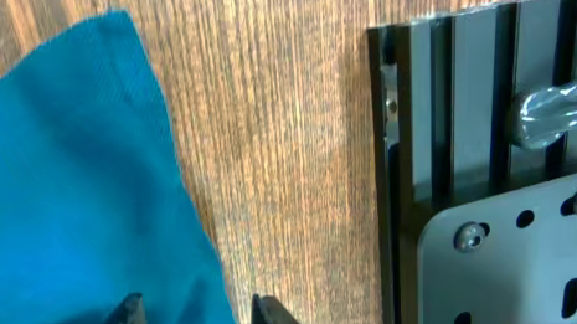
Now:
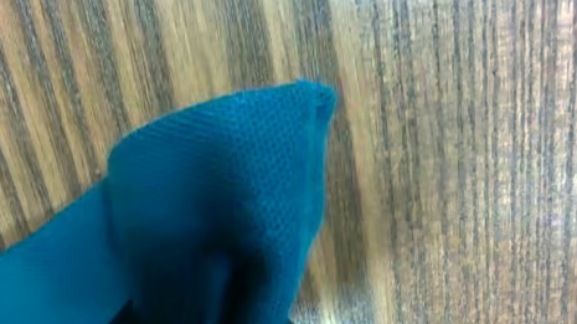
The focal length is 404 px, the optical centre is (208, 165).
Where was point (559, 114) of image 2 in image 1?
[230, 41]
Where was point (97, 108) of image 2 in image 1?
out of view
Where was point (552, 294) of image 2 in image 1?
[246, 178]
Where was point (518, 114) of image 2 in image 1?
[202, 39]
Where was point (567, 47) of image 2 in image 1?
out of view
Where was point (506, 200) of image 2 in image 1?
[204, 106]
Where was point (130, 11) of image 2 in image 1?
out of view
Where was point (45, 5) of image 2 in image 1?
out of view
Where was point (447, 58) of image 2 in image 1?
out of view
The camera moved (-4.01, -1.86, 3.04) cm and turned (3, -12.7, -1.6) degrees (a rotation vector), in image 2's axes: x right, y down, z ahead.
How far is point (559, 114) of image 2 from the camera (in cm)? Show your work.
In image 1: (230, 41)
Lens distortion: small
Without the rotation = (230, 41) rotated by (-3, 12.7, 1.6) degrees = (325, 62)
Disparity in x = 325 - 559 = -234 px
Pixels from centre = 325 - 208 = 117 px
Depth = (focal length × move right - pixels from centre × move ahead) / disparity = (404 × (-4.01) - 117 × 3.04) / (-234) = (-1620.04 - 355.68) / (-234) = -1975.72 / (-234) = 8.4 cm
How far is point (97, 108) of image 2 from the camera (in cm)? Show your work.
In image 1: out of view, so can't triangulate
Depth by eye ≈ 8.7 cm
